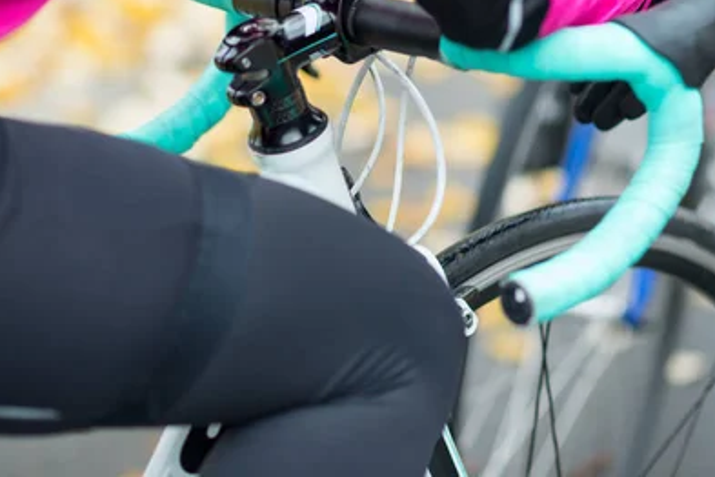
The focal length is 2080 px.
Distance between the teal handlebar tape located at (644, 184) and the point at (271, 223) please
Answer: Around 230 millimetres.
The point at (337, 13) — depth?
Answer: Around 1296 millimetres.
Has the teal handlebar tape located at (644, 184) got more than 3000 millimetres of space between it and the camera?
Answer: No.
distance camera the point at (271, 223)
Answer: Around 1158 millimetres.
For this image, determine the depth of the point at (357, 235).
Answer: Around 1192 millimetres.
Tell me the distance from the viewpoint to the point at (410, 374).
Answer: Around 1199 millimetres.
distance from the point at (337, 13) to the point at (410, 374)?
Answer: Around 237 millimetres.
